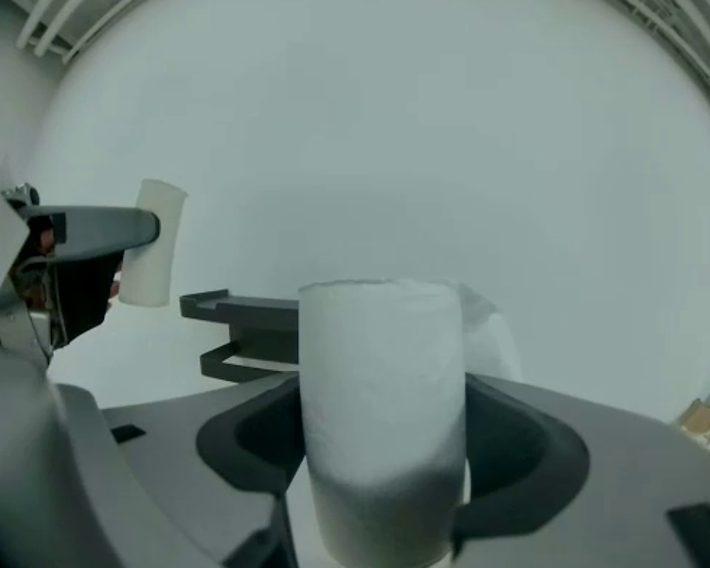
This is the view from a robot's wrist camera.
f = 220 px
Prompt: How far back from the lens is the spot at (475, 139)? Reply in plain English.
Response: Relative to the camera, the spot at (475, 139) sits at a depth of 239 mm.

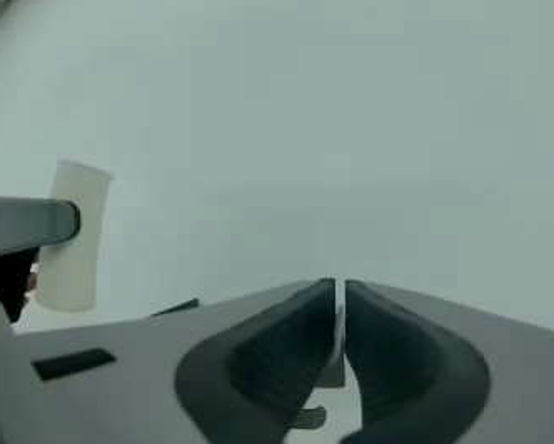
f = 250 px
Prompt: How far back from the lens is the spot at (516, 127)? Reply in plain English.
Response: Relative to the camera, the spot at (516, 127) sits at a depth of 202 mm.

